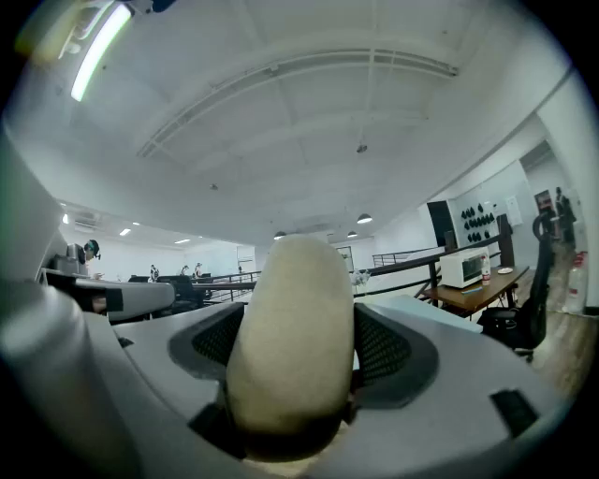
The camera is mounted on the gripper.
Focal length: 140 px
Query: Kindly provide the distance between the point at (x=335, y=195) and the point at (x=405, y=132). [m]
Result: It's about 2.83 m.
Query: Check whether the distance from the camera to the point at (x=347, y=180) is below 2 m. Write 1 for yes and 0 for no.
Result: 0
Query: Give the depth of the point at (x=405, y=132) relative to the camera. [m]
Result: Somewhere near 2.24 m.
Query: For this image, determine the depth of the point at (x=271, y=201). [m]
Result: Estimated at 4.68 m.
Query: What's the distance from my viewpoint to the point at (x=332, y=163) in m?
Result: Estimated at 3.30 m.
